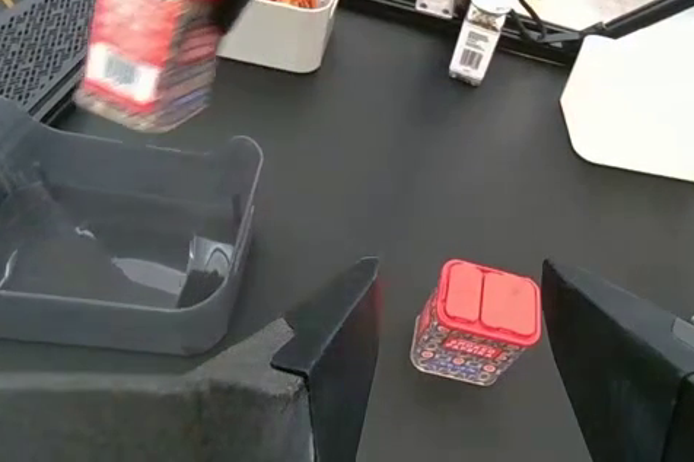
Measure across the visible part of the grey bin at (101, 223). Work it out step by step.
Real size ≈ 14.3 cm
Opposite edges: (86, 345), (104, 140)
Size in pixels = √((104 − 86)² + (345 − 140)²) = 206 px
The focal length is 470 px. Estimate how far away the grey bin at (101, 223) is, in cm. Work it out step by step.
Depth = focal length × real size ÷ size in pixels = 470 × 14.3 ÷ 206 = 32.6 cm
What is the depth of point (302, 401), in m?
0.058
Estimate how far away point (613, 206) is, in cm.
49.7
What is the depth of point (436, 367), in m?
0.332
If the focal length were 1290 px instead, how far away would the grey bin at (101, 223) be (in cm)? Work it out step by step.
Depth = focal length × real size ÷ size in pixels = 1290 × 14.3 ÷ 206 = 89.5 cm
